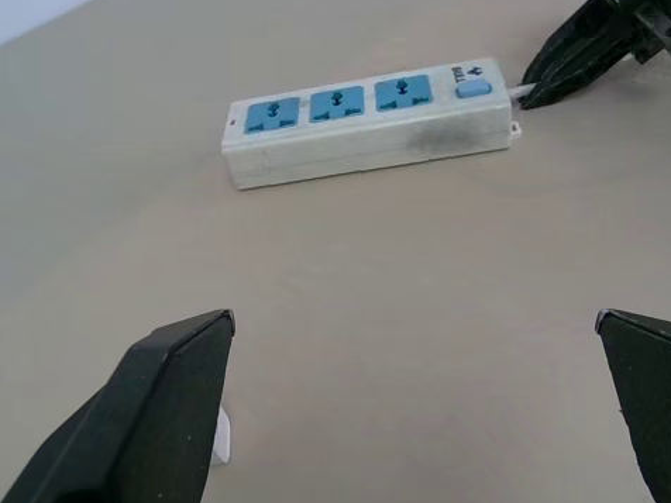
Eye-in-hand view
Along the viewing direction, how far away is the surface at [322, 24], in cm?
Approximately 47.3 cm
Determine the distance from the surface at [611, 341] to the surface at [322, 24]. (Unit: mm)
Approximately 434 mm
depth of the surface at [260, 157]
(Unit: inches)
Approximately 13.2 in
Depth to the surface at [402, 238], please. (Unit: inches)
Approximately 11.6 in
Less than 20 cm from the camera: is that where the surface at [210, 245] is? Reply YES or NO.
NO
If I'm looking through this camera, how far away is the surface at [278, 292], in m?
Approximately 0.285 m
